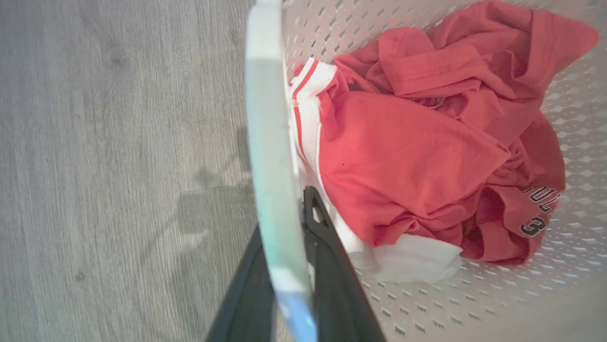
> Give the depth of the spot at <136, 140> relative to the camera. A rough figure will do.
10 inches
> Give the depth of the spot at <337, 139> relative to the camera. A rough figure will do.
6 inches
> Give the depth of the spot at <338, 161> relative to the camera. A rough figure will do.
6 inches
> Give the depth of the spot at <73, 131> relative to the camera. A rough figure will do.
10 inches
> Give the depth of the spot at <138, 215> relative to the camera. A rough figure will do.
10 inches
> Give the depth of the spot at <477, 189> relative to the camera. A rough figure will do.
7 inches
